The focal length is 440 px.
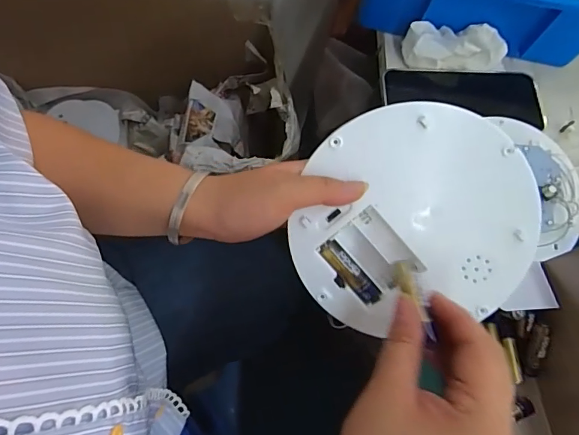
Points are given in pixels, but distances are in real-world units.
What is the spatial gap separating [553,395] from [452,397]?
226 mm

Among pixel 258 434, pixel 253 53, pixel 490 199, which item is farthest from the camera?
pixel 258 434

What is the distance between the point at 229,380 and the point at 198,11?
80.2cm

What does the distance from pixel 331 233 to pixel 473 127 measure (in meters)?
0.106

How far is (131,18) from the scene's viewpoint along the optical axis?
72.8cm

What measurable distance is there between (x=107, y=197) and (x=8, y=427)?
0.541 feet

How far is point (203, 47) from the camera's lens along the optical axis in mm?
785

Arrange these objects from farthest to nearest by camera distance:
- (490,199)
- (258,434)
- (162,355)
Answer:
(258,434)
(162,355)
(490,199)

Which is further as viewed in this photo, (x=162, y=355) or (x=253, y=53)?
(x=253, y=53)

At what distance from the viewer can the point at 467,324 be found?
0.748 ft

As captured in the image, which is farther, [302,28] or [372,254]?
[302,28]

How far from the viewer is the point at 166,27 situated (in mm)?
745

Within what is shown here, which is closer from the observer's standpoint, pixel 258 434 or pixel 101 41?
pixel 101 41

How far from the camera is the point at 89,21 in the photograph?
735mm

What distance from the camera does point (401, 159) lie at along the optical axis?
27.8 centimetres

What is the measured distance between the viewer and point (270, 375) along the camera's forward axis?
105.6 cm

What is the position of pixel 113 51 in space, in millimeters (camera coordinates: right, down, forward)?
(-332, -313, 802)

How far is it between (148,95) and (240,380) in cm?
70.0

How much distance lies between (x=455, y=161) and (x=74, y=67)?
0.814 m

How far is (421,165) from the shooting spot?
0.912 ft

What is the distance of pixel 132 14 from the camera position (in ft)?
2.369

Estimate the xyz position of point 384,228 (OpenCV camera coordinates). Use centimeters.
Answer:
(6.3, 0.7, 29.7)

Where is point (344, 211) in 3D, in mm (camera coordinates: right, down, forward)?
(35, -4, 287)
